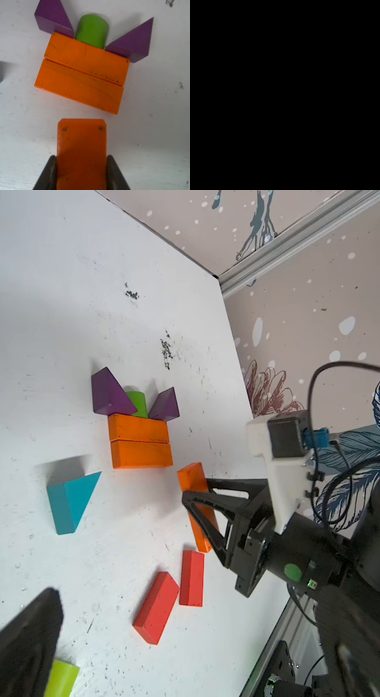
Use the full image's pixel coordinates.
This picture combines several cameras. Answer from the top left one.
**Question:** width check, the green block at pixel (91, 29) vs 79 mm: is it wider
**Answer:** no

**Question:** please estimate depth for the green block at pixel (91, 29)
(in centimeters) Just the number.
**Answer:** 16.0

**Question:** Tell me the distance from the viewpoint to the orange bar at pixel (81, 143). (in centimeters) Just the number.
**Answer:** 8.5

